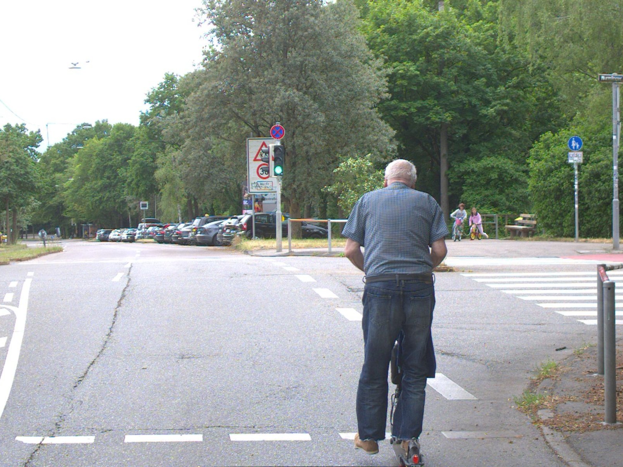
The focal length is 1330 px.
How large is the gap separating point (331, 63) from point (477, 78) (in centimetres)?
1169

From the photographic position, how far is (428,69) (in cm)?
5475

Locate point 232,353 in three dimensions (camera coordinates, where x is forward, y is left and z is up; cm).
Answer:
(1352, 80, -121)

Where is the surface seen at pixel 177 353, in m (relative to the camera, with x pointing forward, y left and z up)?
(13.36, 1.34, -1.20)

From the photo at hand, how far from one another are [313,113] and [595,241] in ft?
38.9

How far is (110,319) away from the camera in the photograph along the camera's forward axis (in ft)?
54.7

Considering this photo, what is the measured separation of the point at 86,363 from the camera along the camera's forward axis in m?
12.7

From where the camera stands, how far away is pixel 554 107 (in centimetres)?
5776

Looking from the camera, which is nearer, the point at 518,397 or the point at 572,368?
the point at 518,397

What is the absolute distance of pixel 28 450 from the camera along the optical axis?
27.3ft

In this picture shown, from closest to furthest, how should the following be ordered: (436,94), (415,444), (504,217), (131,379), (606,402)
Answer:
(415,444)
(606,402)
(131,379)
(504,217)
(436,94)

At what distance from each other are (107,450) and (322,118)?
3721 centimetres

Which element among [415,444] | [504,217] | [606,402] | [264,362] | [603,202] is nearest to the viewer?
[415,444]

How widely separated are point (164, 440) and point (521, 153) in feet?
158

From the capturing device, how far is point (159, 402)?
34.2 ft

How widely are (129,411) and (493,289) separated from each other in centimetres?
1221

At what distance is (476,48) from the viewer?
55179 mm

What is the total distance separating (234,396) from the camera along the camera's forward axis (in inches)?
420

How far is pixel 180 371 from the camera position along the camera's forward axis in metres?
12.0

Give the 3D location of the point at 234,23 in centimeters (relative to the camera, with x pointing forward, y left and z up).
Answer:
(4896, 284, 768)

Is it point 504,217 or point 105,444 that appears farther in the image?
point 504,217

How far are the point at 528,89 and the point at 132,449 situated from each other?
48.5 metres

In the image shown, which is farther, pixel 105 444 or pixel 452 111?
pixel 452 111
